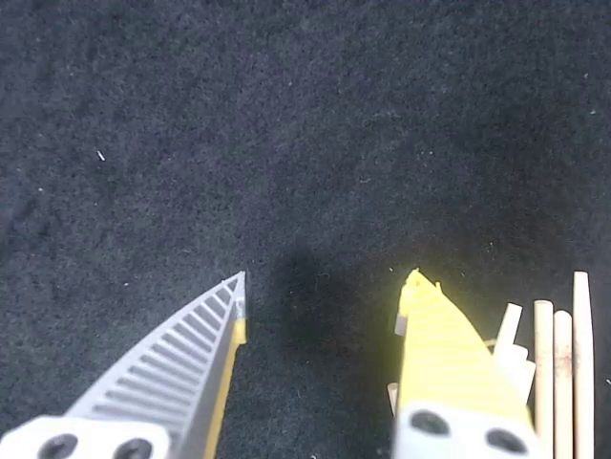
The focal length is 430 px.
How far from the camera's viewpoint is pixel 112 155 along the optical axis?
0.453 ft

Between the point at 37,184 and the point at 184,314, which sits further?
the point at 37,184

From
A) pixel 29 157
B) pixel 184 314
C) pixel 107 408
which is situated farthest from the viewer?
pixel 29 157

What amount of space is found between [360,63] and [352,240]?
5.7cm

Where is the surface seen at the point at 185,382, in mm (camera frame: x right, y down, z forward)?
(-21, 31, 86)

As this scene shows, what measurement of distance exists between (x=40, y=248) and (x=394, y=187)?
0.116 metres

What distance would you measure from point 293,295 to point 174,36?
0.091m

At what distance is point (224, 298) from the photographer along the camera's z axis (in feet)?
0.378

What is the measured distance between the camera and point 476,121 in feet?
0.474

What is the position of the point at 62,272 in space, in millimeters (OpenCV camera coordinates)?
(-75, 16, 140)

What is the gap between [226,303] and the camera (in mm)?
116

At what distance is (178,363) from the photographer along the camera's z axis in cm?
9.0

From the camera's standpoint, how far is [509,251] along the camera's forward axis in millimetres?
148

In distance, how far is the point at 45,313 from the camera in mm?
141

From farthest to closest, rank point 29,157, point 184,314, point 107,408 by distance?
point 29,157 → point 184,314 → point 107,408

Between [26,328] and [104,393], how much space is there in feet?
0.261

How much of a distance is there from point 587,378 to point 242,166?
5.49 inches

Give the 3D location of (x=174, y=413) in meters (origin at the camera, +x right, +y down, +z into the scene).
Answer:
(-0.022, 0.034, 0.078)

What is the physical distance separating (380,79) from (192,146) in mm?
64

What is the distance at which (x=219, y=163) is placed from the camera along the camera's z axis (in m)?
0.140

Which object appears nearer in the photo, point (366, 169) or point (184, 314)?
point (184, 314)

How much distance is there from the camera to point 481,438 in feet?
0.233

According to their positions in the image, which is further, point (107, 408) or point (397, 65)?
point (397, 65)
